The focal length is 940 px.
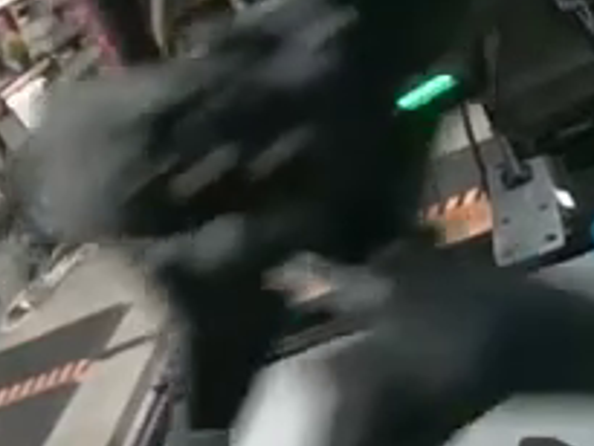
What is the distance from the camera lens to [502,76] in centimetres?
60.0

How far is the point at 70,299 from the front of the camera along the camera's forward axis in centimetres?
418.6

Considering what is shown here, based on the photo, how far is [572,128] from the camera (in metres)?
0.630

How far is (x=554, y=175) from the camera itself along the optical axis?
2.413 ft

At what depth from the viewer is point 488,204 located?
30.72 inches

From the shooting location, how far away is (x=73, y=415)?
3.097 metres

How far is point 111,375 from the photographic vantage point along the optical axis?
3.238m

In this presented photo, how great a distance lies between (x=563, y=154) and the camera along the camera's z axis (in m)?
0.655
